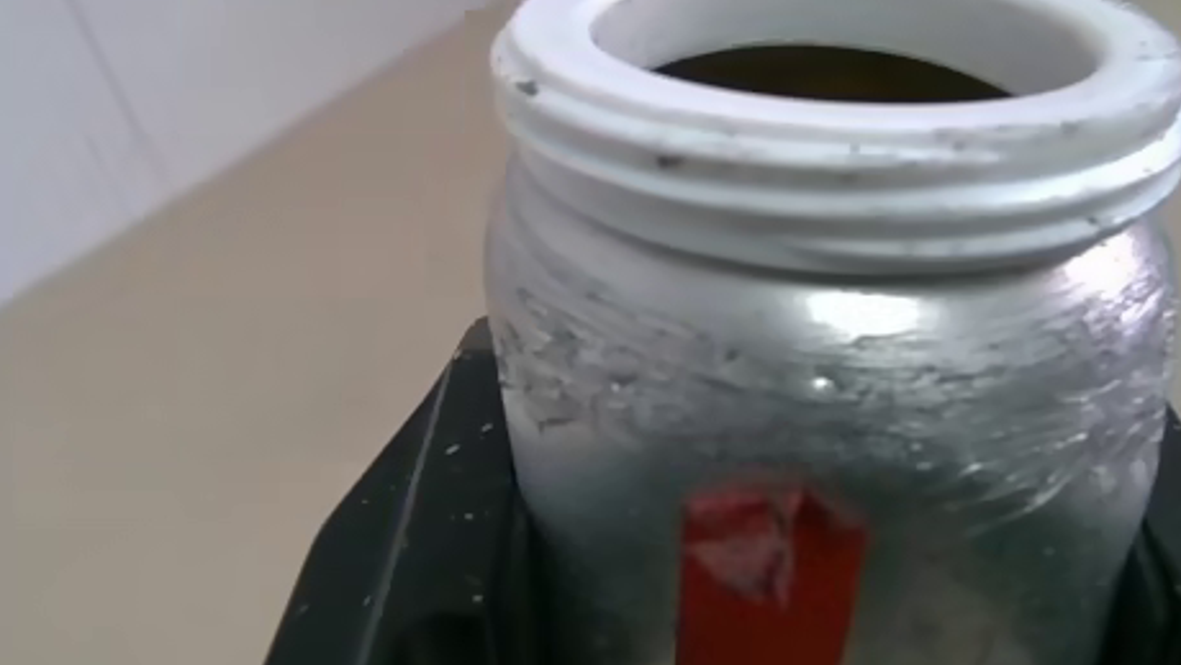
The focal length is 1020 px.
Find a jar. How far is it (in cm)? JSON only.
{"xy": [884, 309], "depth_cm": 5.3}
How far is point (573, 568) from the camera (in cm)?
6.3
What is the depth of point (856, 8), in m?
0.07
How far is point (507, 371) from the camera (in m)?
0.06
